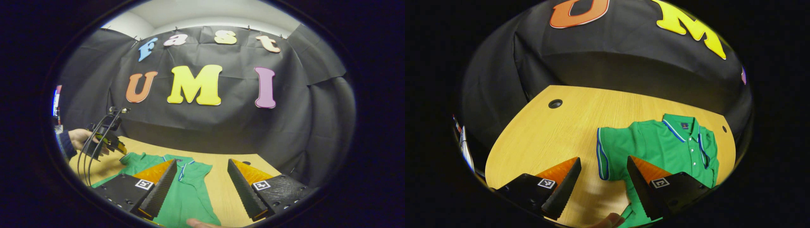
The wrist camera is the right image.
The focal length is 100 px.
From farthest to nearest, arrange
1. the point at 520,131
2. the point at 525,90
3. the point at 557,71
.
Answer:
the point at 525,90 > the point at 557,71 > the point at 520,131

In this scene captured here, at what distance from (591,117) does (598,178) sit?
17.1 centimetres

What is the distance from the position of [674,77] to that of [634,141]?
0.930 feet

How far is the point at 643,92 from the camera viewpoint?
0.356 meters

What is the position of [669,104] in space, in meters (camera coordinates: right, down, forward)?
(0.243, -0.056, 0.334)

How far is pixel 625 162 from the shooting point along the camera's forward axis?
180 millimetres

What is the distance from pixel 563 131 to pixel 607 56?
0.286 m

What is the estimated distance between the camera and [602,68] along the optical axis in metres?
0.315

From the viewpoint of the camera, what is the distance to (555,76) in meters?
0.378

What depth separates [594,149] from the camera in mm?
202

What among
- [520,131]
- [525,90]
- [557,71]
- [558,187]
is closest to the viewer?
[558,187]

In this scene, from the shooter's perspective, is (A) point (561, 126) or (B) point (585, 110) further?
(B) point (585, 110)

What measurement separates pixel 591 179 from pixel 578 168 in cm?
5.7

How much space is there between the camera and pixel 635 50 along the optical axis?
23.9 cm

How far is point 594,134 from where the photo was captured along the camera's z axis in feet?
0.757

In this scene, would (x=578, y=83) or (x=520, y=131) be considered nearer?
(x=520, y=131)

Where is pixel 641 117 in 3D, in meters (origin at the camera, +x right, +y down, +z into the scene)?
(0.097, 0.003, 0.274)

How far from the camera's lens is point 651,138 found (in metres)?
0.221

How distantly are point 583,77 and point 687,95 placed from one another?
425 millimetres

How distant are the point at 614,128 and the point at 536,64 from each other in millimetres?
482

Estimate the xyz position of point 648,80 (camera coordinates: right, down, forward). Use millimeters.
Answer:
(148, -145, 311)

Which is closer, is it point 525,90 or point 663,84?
point 663,84

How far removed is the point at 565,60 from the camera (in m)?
0.303
